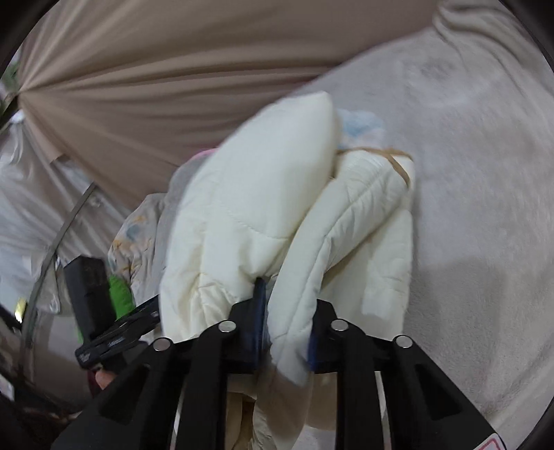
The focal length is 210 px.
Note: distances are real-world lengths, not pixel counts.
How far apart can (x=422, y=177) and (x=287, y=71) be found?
41.5cm

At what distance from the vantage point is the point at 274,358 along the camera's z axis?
0.085 m

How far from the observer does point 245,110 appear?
1.675 feet

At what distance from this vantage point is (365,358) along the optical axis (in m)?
0.061

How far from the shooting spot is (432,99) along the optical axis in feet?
0.622

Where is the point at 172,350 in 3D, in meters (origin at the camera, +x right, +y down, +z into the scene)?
(-0.040, 0.043, 0.065)

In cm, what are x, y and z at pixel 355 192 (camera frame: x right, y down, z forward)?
(4.3, -2.5, 11.3)

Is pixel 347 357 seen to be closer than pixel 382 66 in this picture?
Yes

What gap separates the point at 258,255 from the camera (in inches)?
4.52

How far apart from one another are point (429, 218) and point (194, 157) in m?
0.719

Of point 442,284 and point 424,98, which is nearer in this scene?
point 442,284

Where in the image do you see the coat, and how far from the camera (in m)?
[346,235], 0.111 m

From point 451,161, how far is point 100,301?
1.298ft

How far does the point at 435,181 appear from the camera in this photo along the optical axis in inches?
6.57

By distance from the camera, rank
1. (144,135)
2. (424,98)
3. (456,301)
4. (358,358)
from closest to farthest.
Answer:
(358,358) → (456,301) → (424,98) → (144,135)

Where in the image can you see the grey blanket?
(467,173)

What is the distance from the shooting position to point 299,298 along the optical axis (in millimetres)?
94

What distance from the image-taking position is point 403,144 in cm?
21.0

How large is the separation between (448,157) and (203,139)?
2.186ft
